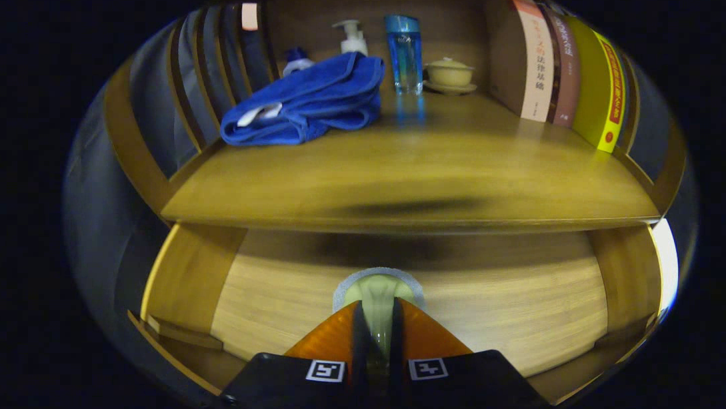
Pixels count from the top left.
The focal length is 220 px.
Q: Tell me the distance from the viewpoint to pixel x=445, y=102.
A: Pixel x=445, y=102 sits about 27.0 cm away.
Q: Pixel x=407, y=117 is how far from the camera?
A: Roughly 22.9 cm from the viewpoint.
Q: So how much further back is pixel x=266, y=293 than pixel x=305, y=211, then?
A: Something like 6.4 cm.
